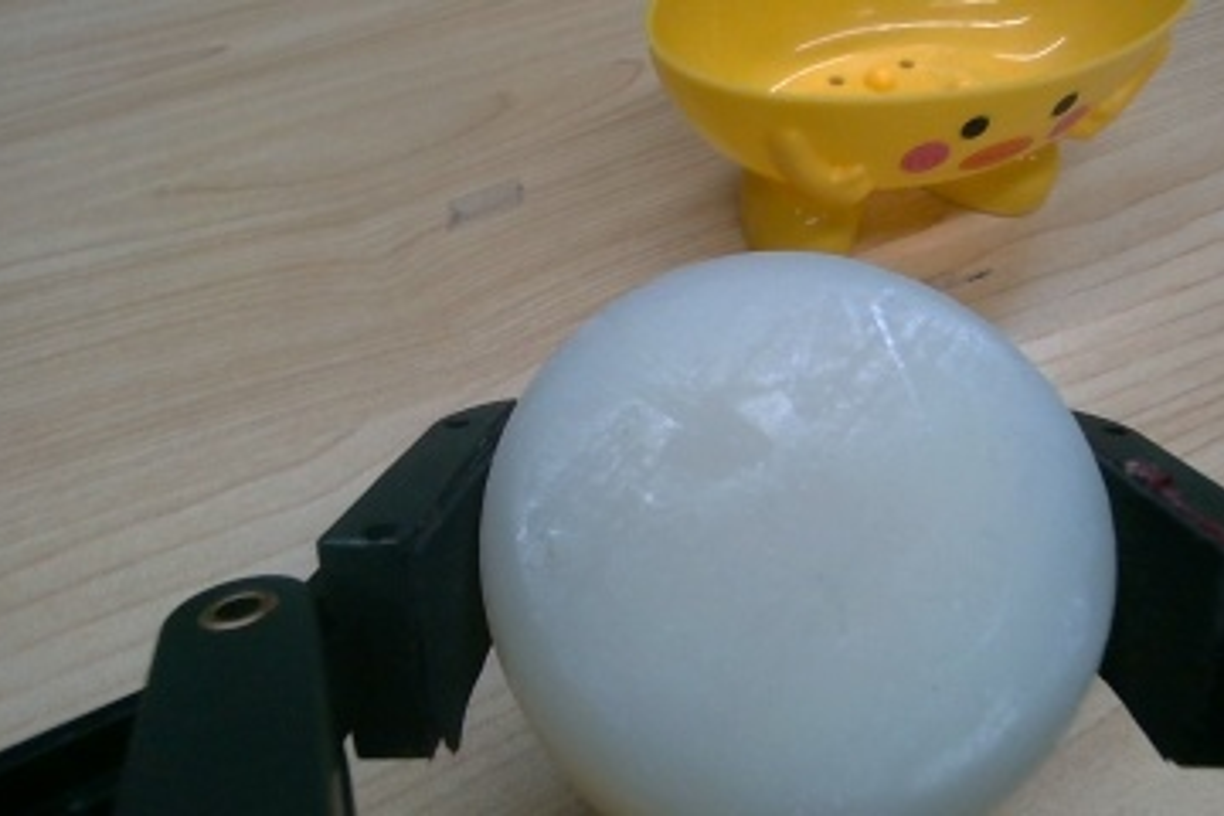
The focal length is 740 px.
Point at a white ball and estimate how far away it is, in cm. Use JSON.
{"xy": [797, 555], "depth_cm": 6.8}
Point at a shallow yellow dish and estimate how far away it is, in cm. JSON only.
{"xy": [807, 103], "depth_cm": 13.6}
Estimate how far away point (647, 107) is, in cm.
21.8
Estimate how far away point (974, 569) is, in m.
0.067
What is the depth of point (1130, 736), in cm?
13.6
